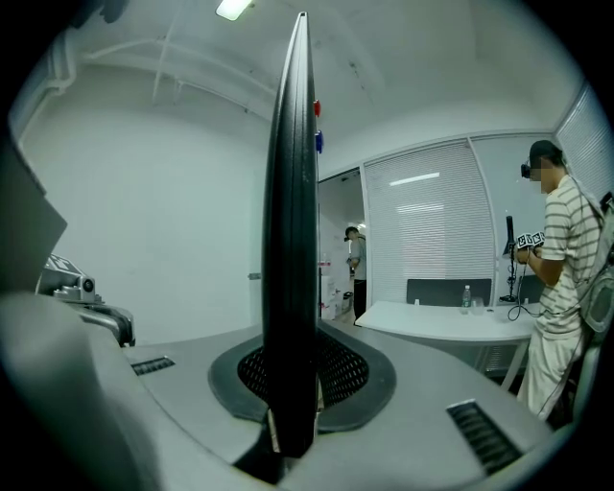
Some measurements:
Now find how far the surface at 373,236 is from the surface at 413,158. (in feet)

Roughly 3.1ft.

How far apart, point to point, are the surface at 228,131 and the surface at 233,307? (in feet)

Estimated: 6.9ft.

distance the surface at 221,270 and the surface at 395,156
(in feet)

Around 7.3ft, point to point.

Tell me how far into the scene the surface at 233,307 sits, measured from the camera. (in feet)

The surface at 233,307 sits about 4.5ft away.

Judging by depth only, is the surface at 228,131 nearer to the viewer than the surface at 413,158?

no

Say the depth of the surface at 221,270. (in feet)

Depth: 4.4ft.

